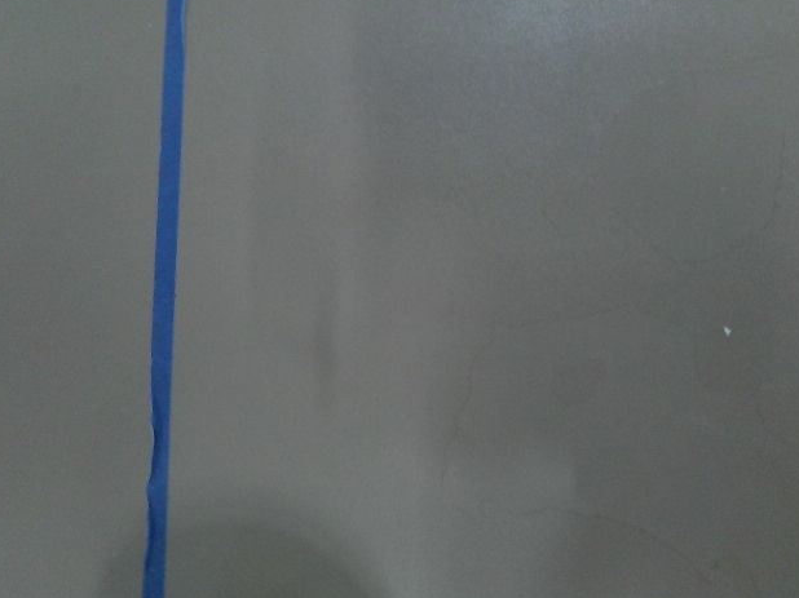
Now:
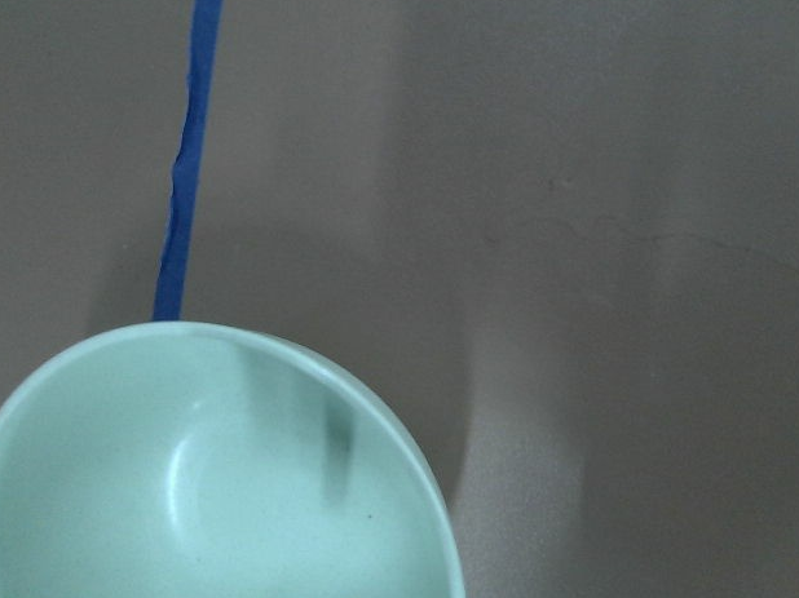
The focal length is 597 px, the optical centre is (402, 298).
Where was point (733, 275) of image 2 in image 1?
[591, 539]
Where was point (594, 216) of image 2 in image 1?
[477, 501]
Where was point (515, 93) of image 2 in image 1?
[402, 412]
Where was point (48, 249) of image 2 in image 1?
[55, 562]
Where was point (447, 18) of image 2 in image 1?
[344, 360]
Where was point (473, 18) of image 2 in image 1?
[363, 358]
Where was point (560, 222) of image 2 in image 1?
[452, 508]
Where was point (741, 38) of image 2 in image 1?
[560, 358]
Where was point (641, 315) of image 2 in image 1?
[527, 577]
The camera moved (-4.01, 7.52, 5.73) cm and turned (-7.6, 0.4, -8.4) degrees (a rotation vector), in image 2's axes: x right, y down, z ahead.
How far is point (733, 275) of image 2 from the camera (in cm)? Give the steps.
Match in image 1: (591, 539)
Lens distortion: small
With the camera's turn undone = (591, 539) rotated by (7.6, -0.4, 8.4) degrees = (548, 474)
Parallax in y = 474 - 275 = 199 px
Pixels from centre = 474 - 298 = 176 px
Depth = (focal length * move down - pixels from centre * move ahead) / parallax = (597 * 7.52 - 176 * 5.73) / 199 = (4489.44 - 1008.48) / 199 = 3480.96 / 199 = 17.5 cm
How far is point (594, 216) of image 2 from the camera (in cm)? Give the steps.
Match in image 1: (477, 501)
Lens distortion: small
With the camera's turn undone = (477, 501) rotated by (7.6, -0.4, 8.4) degrees = (446, 424)
Parallax in y = 424 - 216 = 208 px
Pixels from centre = 424 - 298 = 126 px
Depth = (focal length * move down - pixels from centre * move ahead) / parallax = (597 * 7.52 - 126 * 5.73) / 208 = (4489.44 - 721.98) / 208 = 3767.46 / 208 = 18.1 cm
